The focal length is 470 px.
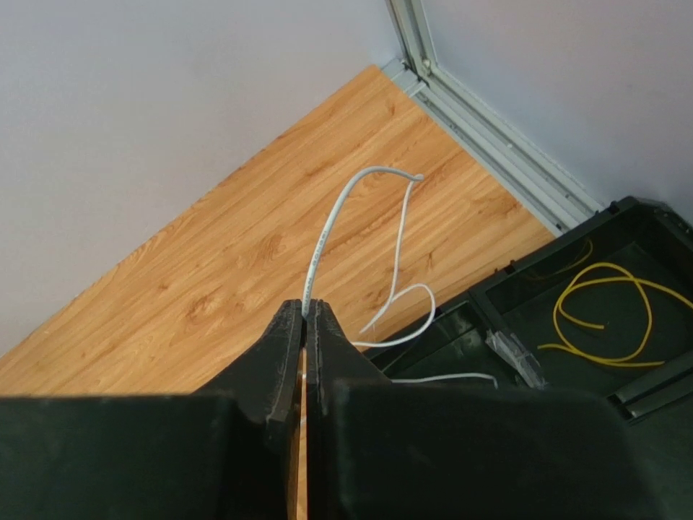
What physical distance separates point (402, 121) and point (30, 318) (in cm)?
58.8

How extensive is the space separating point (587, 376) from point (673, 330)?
0.074 metres

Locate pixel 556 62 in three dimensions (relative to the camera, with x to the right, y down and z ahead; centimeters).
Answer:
(17.5, -16.6, 40.5)

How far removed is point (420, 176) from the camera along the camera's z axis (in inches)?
20.33

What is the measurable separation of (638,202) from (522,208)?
0.109 m

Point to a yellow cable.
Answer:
(637, 282)

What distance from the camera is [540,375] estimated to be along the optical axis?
0.335m

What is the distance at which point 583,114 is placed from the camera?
1.377ft

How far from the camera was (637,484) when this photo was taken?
32 mm

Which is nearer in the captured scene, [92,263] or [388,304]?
[388,304]

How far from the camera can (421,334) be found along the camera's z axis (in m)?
0.397

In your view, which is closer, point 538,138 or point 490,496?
point 490,496

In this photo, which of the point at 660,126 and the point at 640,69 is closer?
the point at 640,69

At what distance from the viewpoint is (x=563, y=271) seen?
413 mm

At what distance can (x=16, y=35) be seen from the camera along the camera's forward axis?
384 mm

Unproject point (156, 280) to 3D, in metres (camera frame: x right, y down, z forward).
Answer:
(-0.257, 0.028, 0.607)

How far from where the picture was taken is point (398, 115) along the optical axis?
22.54 inches

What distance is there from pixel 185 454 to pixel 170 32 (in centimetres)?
51.5
